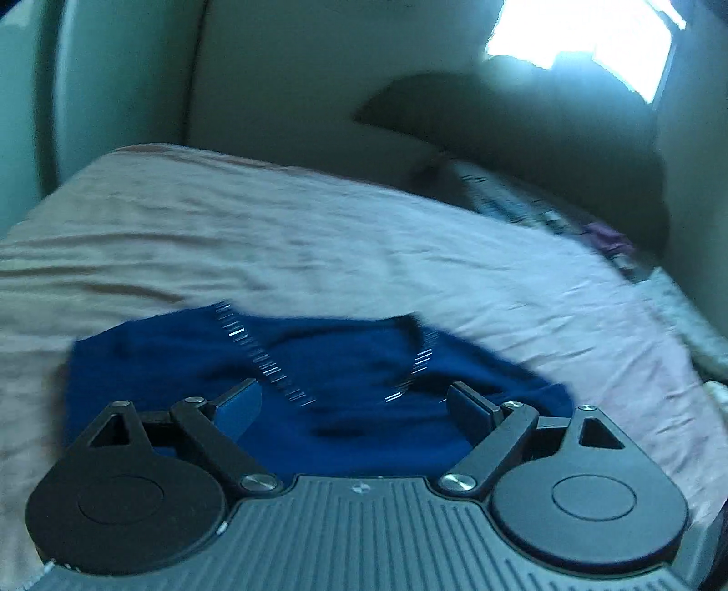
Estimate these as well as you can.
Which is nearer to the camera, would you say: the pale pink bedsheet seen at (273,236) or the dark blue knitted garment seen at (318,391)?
Pretty sure it's the dark blue knitted garment.
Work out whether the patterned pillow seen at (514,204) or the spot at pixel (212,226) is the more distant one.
The patterned pillow seen at (514,204) lies farther out.
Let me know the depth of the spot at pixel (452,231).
It's roughly 558 mm from the lens.
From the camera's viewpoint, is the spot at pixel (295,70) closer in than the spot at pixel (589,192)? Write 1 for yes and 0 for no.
1
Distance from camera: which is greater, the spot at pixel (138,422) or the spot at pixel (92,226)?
The spot at pixel (92,226) is further.
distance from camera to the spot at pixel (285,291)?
Close to 329 mm.
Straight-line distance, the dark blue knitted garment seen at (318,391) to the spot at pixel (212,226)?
They're about 250 mm apart.
